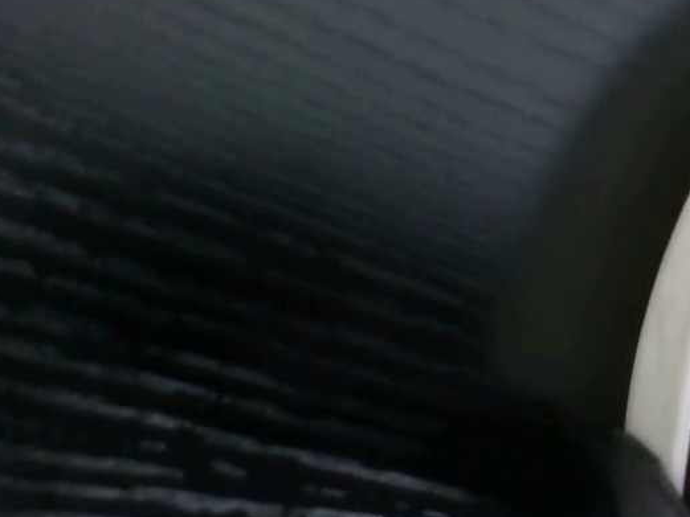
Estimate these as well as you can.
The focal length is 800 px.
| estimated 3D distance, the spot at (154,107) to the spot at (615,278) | 7.8 cm |
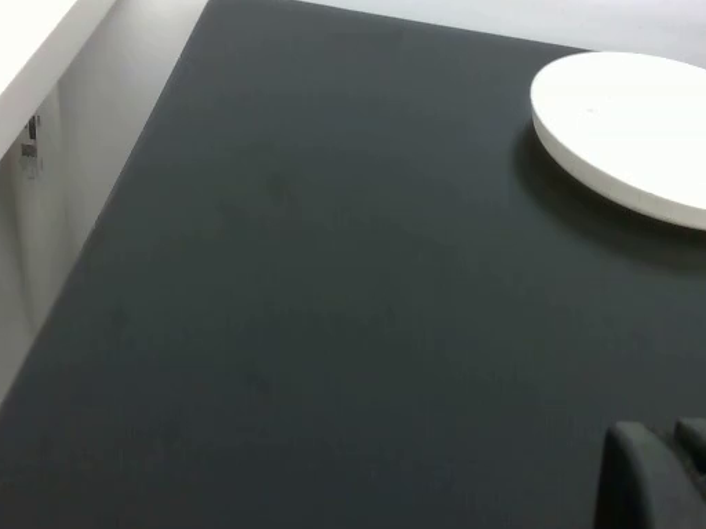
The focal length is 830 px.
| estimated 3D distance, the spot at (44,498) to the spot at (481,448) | 16.3 cm |
